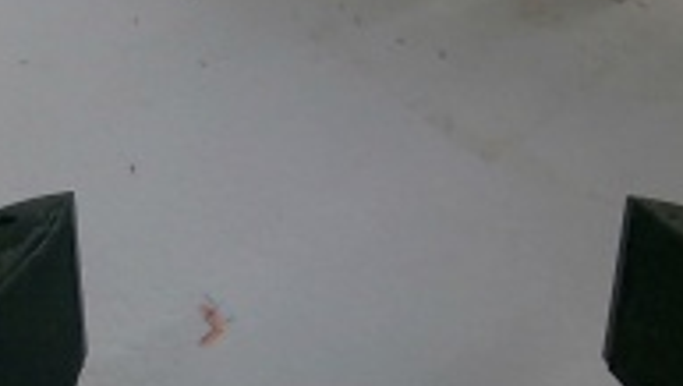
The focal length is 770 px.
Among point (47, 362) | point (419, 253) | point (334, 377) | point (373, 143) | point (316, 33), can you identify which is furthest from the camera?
point (316, 33)

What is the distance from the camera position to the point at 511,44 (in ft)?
0.837

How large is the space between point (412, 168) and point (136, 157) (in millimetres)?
76

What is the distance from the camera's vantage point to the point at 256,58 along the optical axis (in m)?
0.241

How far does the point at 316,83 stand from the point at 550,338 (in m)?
0.102

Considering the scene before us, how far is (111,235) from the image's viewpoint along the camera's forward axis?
189mm

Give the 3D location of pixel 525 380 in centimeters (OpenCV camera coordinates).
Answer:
(4.0, 4.1, 17.3)

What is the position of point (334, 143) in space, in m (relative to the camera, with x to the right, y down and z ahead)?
(-0.002, -0.014, 0.218)

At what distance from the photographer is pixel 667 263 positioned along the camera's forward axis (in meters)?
0.093

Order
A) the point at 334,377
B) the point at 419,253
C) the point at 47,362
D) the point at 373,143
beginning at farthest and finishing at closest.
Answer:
the point at 373,143 → the point at 419,253 → the point at 334,377 → the point at 47,362

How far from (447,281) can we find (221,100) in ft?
0.283

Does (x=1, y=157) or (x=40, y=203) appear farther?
(x=1, y=157)

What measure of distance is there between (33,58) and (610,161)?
174 mm

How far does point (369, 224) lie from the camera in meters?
0.199

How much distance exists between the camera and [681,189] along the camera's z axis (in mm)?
218

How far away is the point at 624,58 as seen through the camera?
0.255m

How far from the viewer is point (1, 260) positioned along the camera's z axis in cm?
8.1

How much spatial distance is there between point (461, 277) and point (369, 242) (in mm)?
24

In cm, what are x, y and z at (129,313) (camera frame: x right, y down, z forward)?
(-5.0, 2.8, 17.5)

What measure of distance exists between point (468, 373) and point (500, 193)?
57 millimetres

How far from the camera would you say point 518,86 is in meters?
0.242

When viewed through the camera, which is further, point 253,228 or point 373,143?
point 373,143

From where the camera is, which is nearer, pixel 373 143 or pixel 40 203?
pixel 40 203
